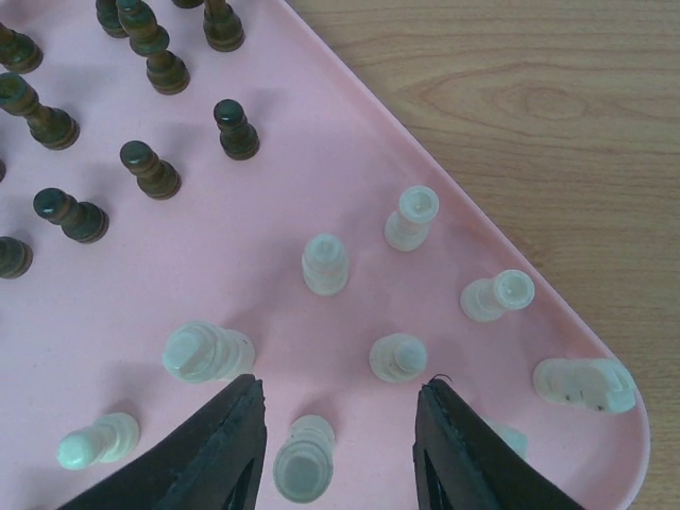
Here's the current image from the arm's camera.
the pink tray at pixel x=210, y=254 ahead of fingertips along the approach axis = 0.077 m
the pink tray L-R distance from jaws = 0.054 m left
